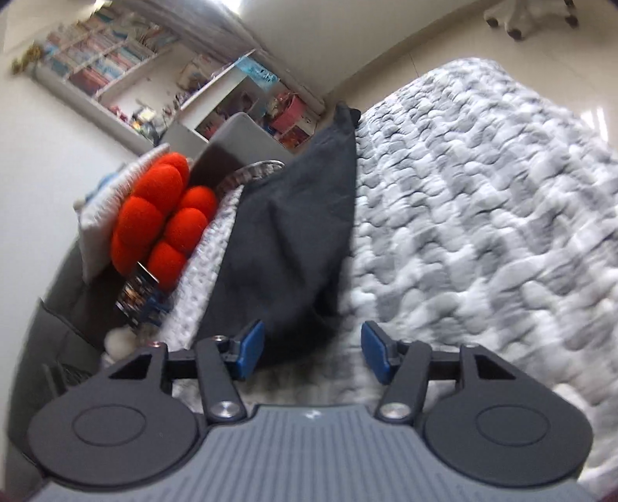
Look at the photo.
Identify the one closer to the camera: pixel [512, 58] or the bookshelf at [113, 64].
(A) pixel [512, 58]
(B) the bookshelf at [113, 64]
(A) pixel [512, 58]
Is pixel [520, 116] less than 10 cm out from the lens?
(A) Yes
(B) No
(B) No
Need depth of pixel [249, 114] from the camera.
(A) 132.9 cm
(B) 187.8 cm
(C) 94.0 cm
(B) 187.8 cm
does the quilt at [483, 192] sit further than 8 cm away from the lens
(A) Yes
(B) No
(A) Yes
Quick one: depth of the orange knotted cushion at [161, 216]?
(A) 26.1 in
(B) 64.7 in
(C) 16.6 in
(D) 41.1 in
(A) 26.1 in
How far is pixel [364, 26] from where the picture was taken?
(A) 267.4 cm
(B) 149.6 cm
(B) 149.6 cm
